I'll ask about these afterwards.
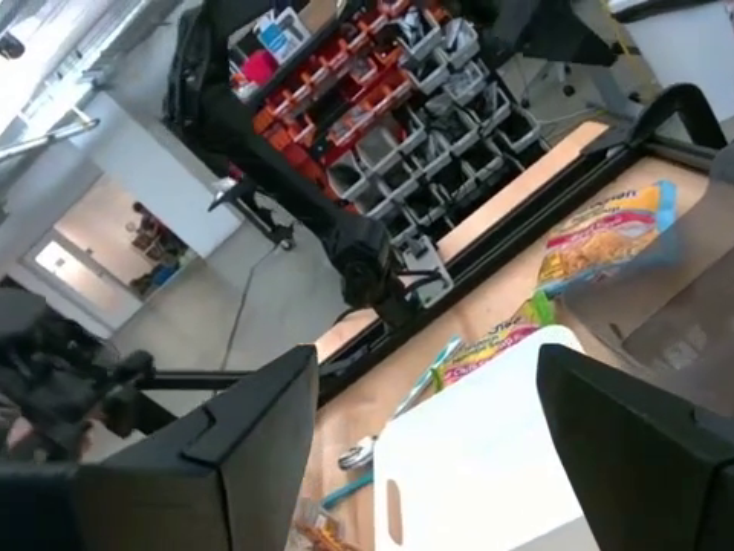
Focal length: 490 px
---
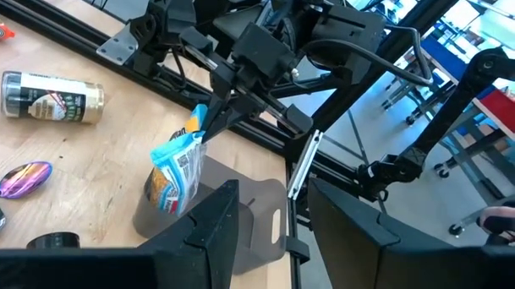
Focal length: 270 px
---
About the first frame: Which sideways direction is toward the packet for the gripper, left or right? Right
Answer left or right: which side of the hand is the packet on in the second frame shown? Left
